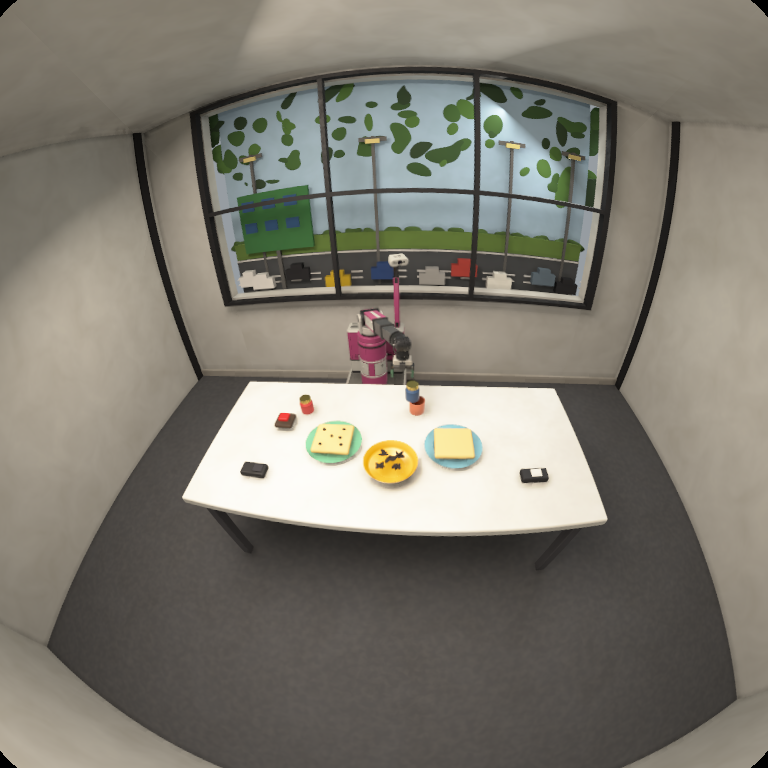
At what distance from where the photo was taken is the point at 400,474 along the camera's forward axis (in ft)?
4.80

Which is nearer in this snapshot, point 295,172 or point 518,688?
point 518,688

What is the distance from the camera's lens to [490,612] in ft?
4.81

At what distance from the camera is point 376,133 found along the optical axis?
2168 mm

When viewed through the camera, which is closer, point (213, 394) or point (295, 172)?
point (295, 172)

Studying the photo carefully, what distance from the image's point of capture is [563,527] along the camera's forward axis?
3.843ft

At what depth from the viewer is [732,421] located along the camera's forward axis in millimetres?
1313

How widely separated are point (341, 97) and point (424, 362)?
8.861 feet

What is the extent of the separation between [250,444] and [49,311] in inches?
76.98

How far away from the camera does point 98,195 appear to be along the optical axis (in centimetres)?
159.8

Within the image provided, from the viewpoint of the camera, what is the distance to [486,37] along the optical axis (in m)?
1.00

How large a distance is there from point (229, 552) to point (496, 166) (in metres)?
3.71

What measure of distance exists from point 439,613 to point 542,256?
3.04 meters

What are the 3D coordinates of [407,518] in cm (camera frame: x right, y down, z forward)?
(10.0, 57.3, 128.0)

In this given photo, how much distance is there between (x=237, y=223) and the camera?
8.976ft

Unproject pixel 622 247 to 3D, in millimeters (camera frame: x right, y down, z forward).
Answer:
(2229, -1276, 2220)

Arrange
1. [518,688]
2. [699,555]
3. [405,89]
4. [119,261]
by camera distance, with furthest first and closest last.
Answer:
[119,261] → [405,89] → [699,555] → [518,688]

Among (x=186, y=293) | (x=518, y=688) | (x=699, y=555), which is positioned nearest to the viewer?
(x=518, y=688)

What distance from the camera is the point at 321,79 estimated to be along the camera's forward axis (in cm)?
158.4

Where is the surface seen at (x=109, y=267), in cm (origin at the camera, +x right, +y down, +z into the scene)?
(-240.5, -102.1, 194.5)

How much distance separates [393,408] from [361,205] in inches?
75.97

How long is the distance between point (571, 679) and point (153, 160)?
520.1 centimetres

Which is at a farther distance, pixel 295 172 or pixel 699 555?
pixel 295 172
